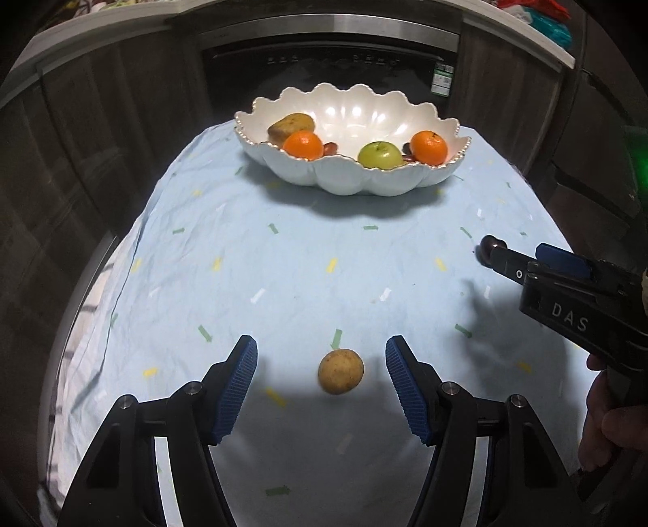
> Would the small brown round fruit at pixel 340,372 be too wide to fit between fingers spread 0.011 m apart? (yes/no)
yes
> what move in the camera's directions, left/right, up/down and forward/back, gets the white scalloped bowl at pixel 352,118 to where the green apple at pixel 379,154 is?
0.008 m right / 0.130 m down / 0.118 m back
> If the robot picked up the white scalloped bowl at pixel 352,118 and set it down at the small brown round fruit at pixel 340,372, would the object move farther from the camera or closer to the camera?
closer
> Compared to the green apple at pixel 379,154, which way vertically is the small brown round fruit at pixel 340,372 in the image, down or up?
down
